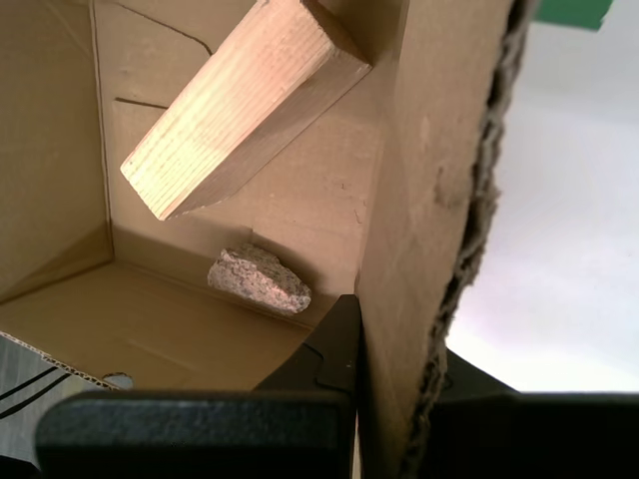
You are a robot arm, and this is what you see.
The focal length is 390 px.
Suppose the gripper picks items starting from the bottom of the frame and working up. Which of the rock or the wooden block @ (x=287, y=62) does it pick first?
=> The rock
If the items were numbered upward starting from the bottom of the picture, which of the rock or the wooden block @ (x=287, y=62) gets the larger number?
=> The wooden block
Suppose someone insists the wooden block @ (x=287, y=62) is not farther from the camera than the rock. Are they right or wrong?
=> Right
